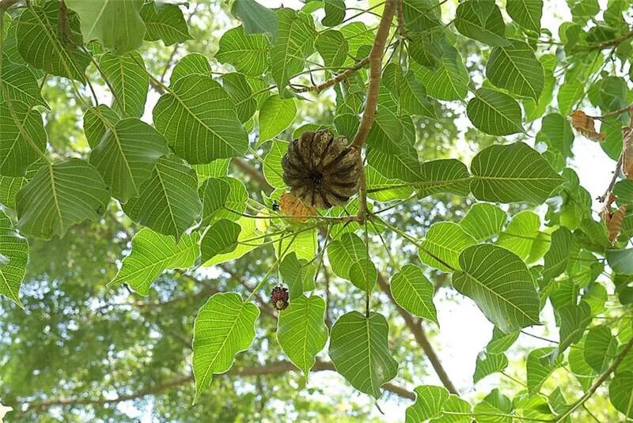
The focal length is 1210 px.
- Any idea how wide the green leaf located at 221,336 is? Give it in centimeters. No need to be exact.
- My estimate is 6 cm.
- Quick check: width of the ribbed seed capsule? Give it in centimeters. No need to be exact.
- Around 7 cm, I'd say.
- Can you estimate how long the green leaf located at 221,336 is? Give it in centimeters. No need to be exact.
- My estimate is 11 cm.
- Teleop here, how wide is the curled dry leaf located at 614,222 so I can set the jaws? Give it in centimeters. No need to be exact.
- The curled dry leaf located at 614,222: about 2 cm.
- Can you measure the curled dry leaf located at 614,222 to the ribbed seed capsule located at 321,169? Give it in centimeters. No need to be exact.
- That's roughly 43 cm.
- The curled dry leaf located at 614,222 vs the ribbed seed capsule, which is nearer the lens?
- The ribbed seed capsule sits closer.
